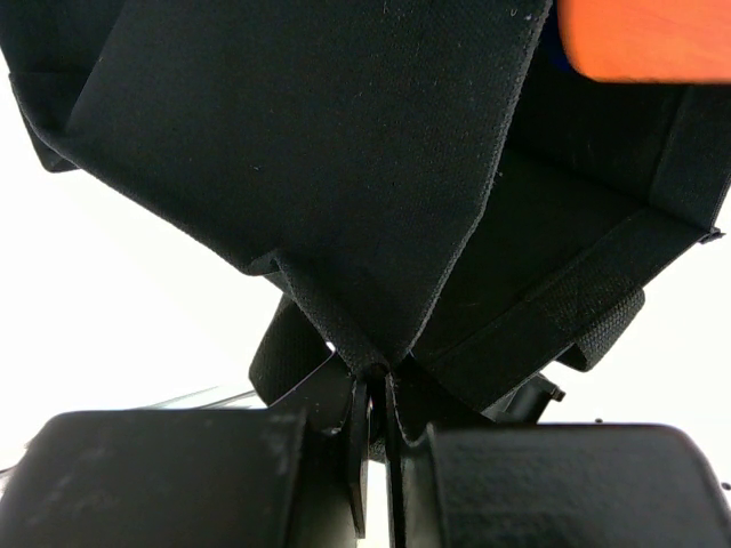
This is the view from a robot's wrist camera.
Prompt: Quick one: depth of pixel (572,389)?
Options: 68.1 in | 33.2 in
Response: 33.2 in

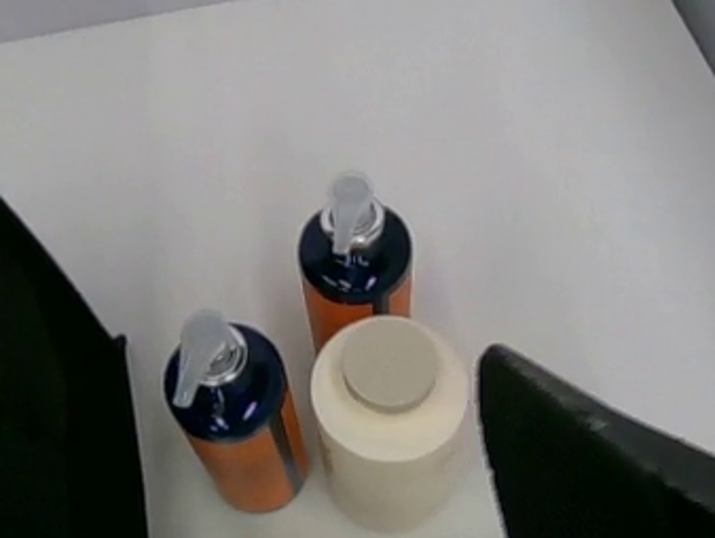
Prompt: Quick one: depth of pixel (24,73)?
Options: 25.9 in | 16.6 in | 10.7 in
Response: 25.9 in

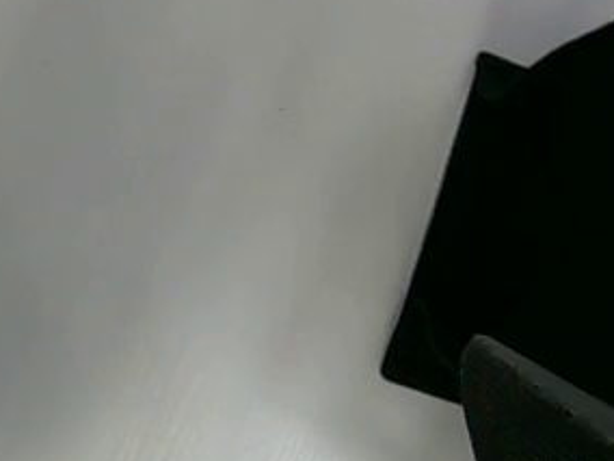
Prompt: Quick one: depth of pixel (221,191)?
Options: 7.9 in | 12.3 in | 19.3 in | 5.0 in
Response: 19.3 in

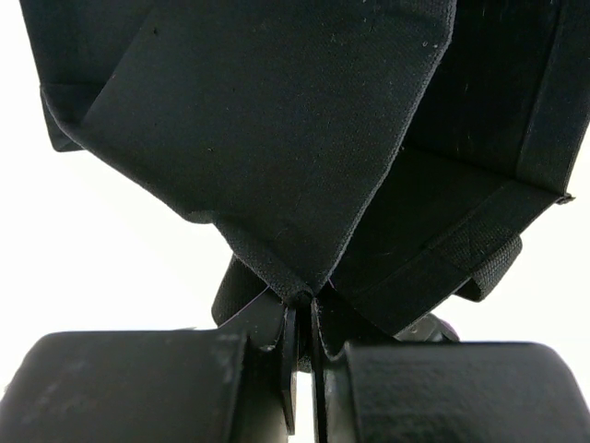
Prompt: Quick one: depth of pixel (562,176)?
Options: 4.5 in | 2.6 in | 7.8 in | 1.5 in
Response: 7.8 in

